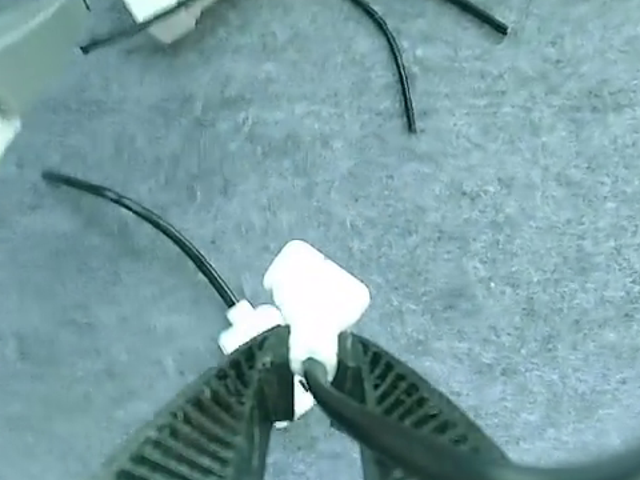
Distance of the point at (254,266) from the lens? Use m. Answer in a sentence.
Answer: By my estimate, the point at (254,266) is 0.283 m from the camera.
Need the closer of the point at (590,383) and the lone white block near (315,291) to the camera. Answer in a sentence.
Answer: Of the lone white block near (315,291) and the point at (590,383), the one nearer the lens is the lone white block near (315,291).
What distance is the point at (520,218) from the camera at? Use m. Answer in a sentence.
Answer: The distance between the lens and the point at (520,218) is 0.263 m.
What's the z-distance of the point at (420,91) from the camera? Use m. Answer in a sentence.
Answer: The point at (420,91) lies at roughly 0.274 m from the camera.
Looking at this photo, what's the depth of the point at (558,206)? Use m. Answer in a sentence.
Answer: From the lens, the point at (558,206) is about 0.260 m away.
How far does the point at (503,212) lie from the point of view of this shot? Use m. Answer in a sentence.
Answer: Along the camera's viewing axis, the point at (503,212) is 0.264 m out.
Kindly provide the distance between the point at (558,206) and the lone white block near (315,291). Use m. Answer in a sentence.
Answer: A straight line from the point at (558,206) to the lone white block near (315,291) would be 0.165 m long.
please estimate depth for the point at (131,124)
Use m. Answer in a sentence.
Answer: The z-distance from the camera to the point at (131,124) is 0.297 m.
